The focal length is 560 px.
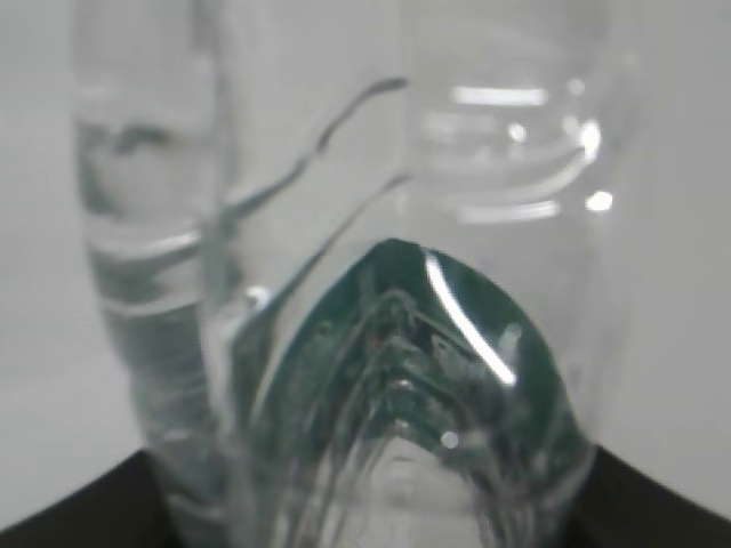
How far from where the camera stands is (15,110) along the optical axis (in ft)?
0.912

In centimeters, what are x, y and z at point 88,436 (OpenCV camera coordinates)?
(-14.9, 9.8, 30.2)

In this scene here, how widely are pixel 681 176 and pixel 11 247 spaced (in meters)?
0.336

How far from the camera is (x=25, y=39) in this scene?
0.916 feet

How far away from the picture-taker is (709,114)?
0.275 meters

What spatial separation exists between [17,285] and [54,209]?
43 millimetres

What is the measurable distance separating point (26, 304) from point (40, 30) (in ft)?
0.462

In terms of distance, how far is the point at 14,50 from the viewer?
0.273 meters

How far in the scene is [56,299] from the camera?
1.007 ft

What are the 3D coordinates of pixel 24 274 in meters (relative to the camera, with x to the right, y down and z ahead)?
(-0.177, 0.011, 0.291)

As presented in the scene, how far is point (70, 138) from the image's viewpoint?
0.307 metres

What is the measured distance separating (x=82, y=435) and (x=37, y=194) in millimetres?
129

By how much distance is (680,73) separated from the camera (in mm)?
295

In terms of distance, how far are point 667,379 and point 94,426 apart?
29.3 centimetres

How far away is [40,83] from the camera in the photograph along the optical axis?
0.291m

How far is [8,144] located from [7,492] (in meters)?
0.179

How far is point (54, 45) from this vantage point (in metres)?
0.297

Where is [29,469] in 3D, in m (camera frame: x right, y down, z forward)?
(-0.179, 0.114, 0.298)
